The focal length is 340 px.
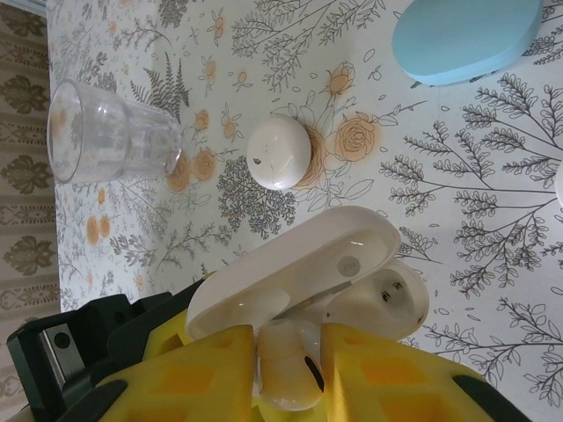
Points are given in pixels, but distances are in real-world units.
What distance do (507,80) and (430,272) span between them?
100mm

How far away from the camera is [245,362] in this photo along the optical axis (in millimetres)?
76

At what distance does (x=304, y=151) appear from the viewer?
21.9 centimetres

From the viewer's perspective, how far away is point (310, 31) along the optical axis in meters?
0.227

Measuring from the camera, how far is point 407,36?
0.161m

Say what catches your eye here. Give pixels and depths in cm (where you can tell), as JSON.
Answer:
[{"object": "open white case", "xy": [299, 264], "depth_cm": 8.2}, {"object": "glass", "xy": [110, 133]}, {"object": "blue case", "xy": [466, 35], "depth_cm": 14.4}]

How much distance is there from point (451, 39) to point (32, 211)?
0.691m

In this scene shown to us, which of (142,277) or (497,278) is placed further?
(142,277)

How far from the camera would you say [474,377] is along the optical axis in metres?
0.063

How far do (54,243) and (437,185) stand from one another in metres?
0.673

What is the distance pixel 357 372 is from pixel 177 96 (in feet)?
1.046

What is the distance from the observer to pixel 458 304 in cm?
17.3

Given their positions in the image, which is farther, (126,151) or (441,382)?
(126,151)

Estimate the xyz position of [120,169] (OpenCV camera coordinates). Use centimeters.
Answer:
(-13.7, -3.5, 28.7)

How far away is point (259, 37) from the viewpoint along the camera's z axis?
0.256 metres

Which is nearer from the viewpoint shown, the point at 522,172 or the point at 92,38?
the point at 522,172

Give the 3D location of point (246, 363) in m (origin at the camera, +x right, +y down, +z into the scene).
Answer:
(-0.008, 0.035, 0.078)

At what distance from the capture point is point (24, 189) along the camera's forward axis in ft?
1.945
